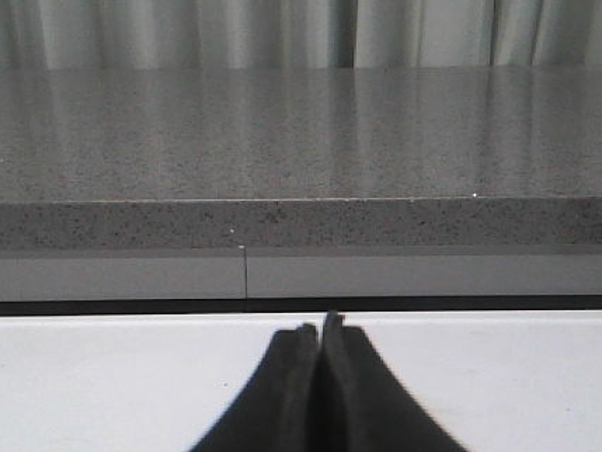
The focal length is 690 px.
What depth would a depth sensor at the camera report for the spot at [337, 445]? around 9.3 centimetres
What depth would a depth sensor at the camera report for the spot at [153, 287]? around 55.2 centimetres
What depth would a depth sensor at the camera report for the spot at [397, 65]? around 110.9 centimetres
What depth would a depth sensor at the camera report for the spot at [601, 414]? around 41.9 centimetres
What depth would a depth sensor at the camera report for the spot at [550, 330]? around 51.2 centimetres
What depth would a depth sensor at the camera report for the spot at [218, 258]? around 53.9 centimetres
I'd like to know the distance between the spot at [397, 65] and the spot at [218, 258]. around 67.5 centimetres
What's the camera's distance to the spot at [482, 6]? around 103.8 centimetres
